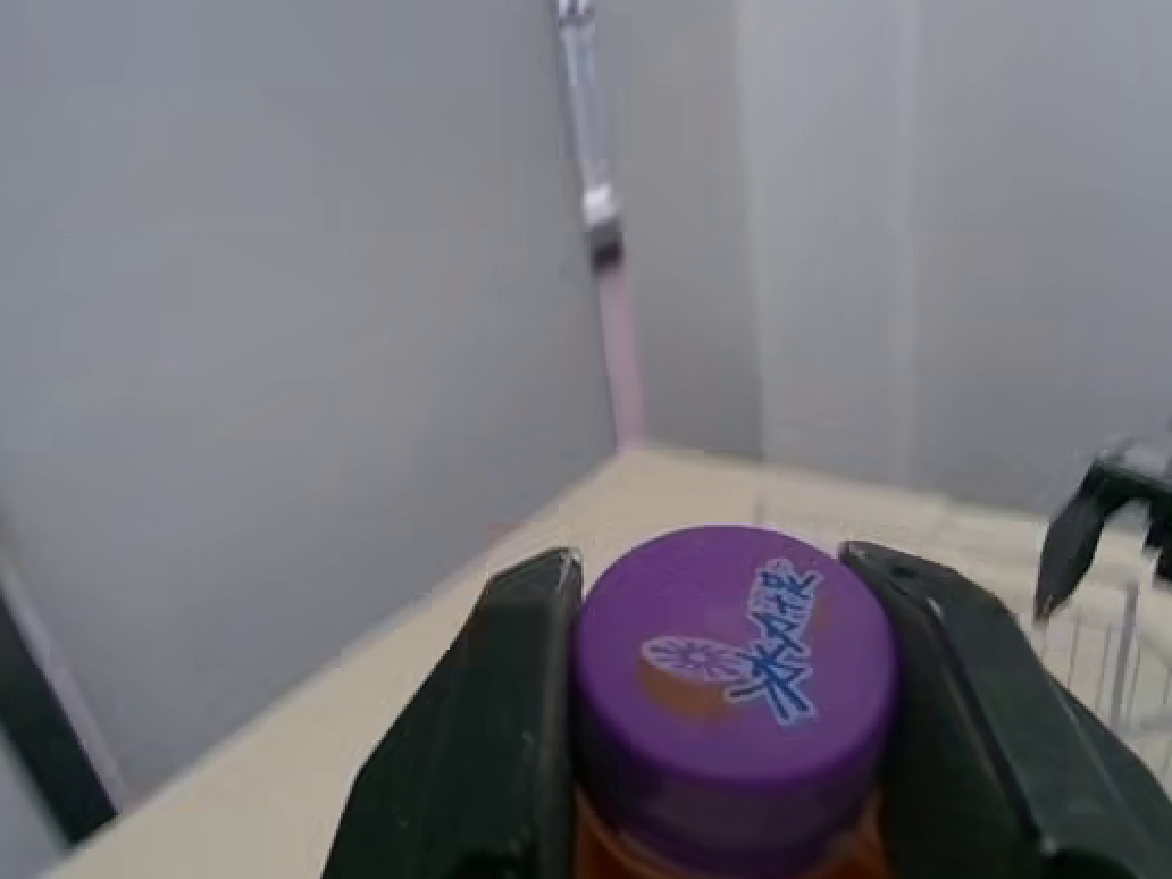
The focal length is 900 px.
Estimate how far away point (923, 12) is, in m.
0.877
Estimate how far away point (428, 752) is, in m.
0.064
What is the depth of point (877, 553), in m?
0.087
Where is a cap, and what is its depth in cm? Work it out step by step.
Position in the image: (734, 662)
Opposite edges: (677, 865), (774, 534)
Size in pixels = sqrt((774 - 677)^2 + (865 - 534)^2) = 345 px
Actual size ≈ 3.1 cm
Distance = focal length * actual size / size in pixels = 900 * 3.1 / 345 = 8.1 cm
